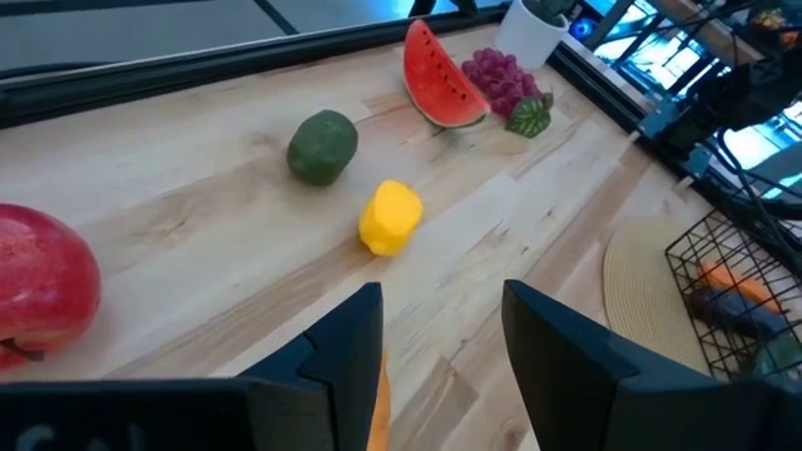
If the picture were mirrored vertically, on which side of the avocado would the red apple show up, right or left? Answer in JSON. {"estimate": "left"}
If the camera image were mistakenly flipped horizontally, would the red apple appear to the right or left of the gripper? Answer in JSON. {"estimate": "right"}
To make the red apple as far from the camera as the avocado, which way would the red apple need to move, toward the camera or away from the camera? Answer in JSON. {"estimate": "away from the camera"}
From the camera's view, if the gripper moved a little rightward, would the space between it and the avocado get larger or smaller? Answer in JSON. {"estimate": "larger"}
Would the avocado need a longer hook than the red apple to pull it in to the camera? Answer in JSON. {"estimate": "yes"}
